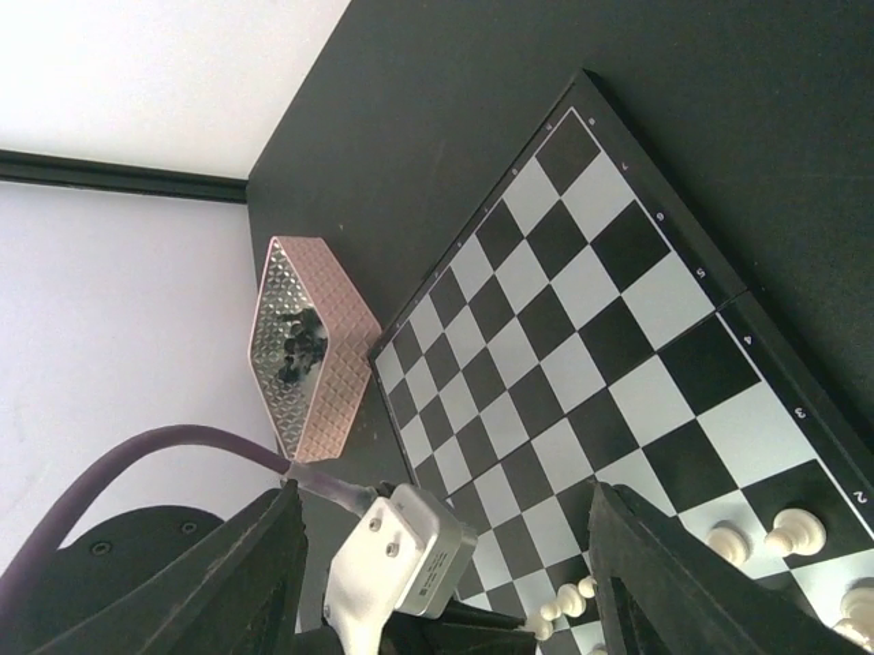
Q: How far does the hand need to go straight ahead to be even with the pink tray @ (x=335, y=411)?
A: ~0.339 m
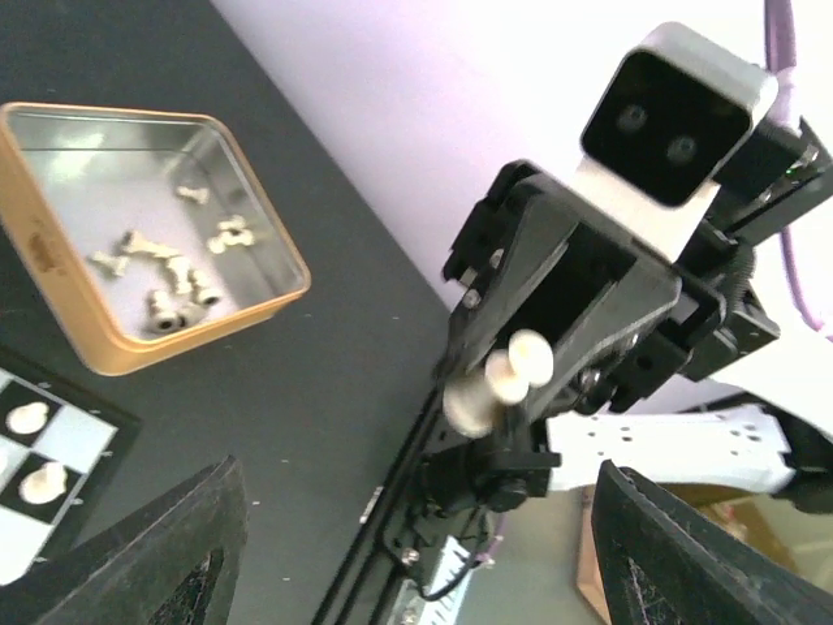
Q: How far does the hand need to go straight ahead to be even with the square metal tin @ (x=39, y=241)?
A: ~0.240 m
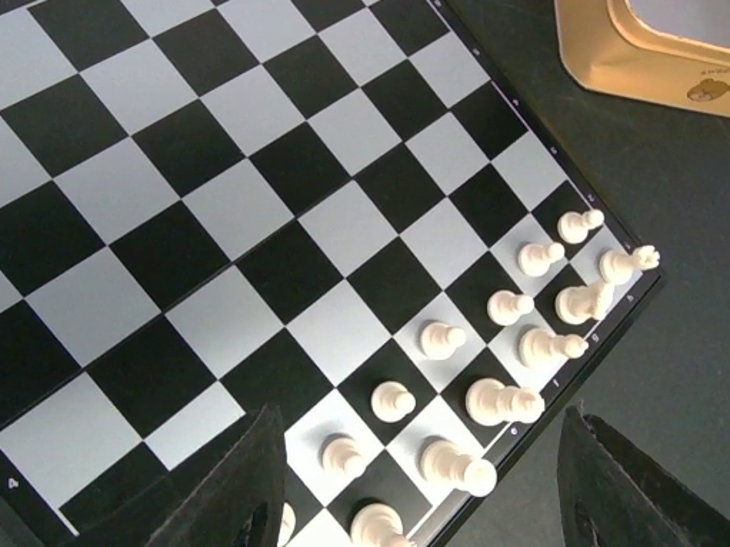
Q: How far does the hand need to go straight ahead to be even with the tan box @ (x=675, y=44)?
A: ~0.232 m
